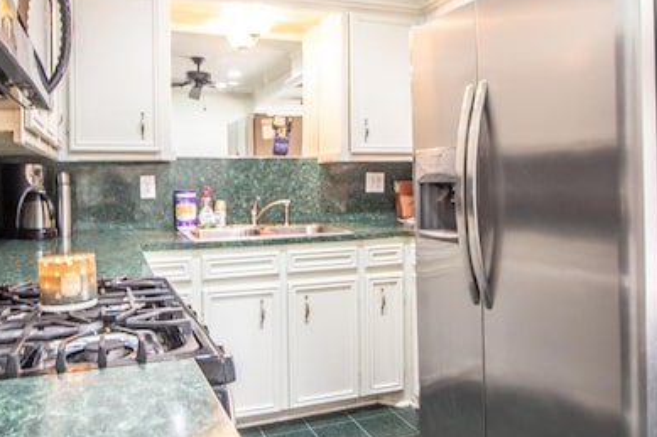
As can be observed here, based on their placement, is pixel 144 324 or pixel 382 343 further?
pixel 382 343

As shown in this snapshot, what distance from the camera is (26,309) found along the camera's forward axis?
3.26 feet

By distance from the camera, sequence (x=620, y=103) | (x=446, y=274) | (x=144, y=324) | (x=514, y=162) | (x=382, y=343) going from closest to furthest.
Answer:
(x=144, y=324) → (x=620, y=103) → (x=514, y=162) → (x=446, y=274) → (x=382, y=343)

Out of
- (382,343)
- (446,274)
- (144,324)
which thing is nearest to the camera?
(144,324)

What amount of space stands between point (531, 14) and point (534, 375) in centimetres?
95

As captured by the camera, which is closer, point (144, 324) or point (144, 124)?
point (144, 324)

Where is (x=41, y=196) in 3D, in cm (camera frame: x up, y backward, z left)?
(10, -223, 126)

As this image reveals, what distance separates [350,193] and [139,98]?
1.35 metres

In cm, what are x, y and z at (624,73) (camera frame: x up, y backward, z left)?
(31, -119, -63)

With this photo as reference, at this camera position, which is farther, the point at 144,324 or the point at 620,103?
the point at 620,103

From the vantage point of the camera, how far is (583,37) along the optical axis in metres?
1.28

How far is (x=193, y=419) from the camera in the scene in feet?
1.83

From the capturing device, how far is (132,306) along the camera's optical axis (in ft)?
3.33

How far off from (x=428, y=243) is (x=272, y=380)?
42.7 inches

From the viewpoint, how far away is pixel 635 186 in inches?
46.7

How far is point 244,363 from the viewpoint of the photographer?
242 cm

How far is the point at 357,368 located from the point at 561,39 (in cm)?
182

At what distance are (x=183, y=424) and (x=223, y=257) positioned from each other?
6.02 feet

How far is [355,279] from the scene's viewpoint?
2.62m

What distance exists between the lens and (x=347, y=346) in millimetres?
2624

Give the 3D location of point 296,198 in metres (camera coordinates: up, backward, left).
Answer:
(0.12, -3.13, 0.20)

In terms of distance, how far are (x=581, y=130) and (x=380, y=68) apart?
180cm

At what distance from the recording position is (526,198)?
1445mm
